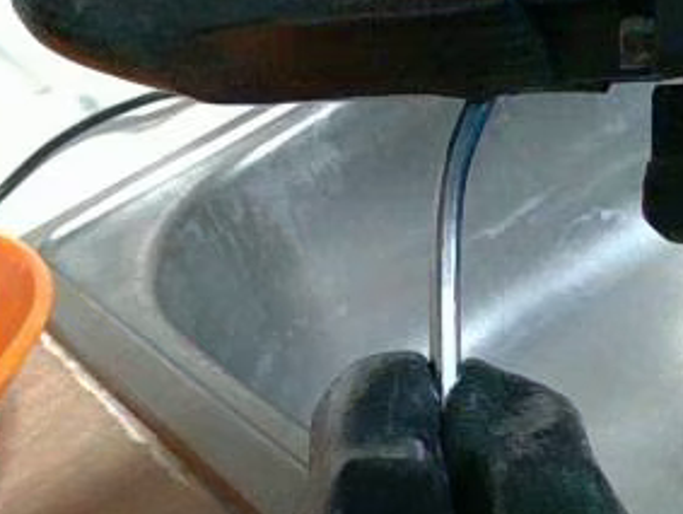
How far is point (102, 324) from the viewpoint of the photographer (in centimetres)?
36.8

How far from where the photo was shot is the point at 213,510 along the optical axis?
25.5cm

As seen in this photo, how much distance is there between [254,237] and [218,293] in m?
0.040

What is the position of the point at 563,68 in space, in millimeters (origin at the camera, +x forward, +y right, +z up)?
(89, 20, 17)

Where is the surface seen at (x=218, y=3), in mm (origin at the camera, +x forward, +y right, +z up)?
(95, -11, 24)

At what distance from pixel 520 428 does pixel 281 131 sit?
410 millimetres

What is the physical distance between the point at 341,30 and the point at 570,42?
2.1cm

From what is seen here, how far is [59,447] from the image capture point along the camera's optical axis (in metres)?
0.302

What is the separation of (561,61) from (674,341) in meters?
0.493

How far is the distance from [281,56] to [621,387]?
1.527ft

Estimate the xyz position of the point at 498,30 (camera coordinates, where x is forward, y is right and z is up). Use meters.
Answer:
(0.087, 0.014, 0.020)

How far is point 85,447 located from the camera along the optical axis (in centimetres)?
29.8

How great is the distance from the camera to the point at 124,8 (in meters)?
0.100

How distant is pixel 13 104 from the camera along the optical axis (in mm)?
514

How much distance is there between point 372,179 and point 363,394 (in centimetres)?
42.4

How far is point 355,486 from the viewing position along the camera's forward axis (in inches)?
2.82

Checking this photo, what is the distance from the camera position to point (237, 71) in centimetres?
10.1

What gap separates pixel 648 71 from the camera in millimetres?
86
